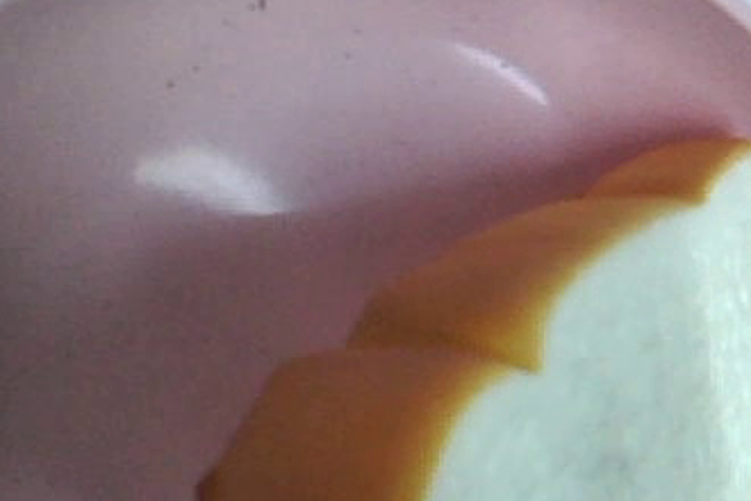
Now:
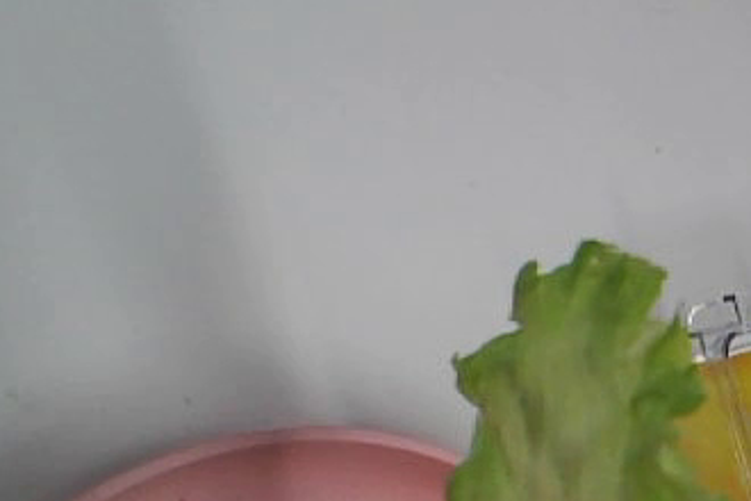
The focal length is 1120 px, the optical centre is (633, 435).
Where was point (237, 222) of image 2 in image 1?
out of view
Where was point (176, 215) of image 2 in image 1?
out of view
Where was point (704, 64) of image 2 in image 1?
out of view
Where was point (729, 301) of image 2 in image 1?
out of view
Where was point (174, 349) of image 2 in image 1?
out of view
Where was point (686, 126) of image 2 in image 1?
out of view
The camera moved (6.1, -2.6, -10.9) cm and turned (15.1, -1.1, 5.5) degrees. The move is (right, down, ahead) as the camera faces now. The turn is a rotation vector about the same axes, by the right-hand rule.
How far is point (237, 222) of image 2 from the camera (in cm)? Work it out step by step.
In image 1: out of view, so can't triangulate
Depth ≈ 30.0 cm
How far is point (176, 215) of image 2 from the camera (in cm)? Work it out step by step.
In image 1: out of view, so can't triangulate
Depth ≈ 29.0 cm
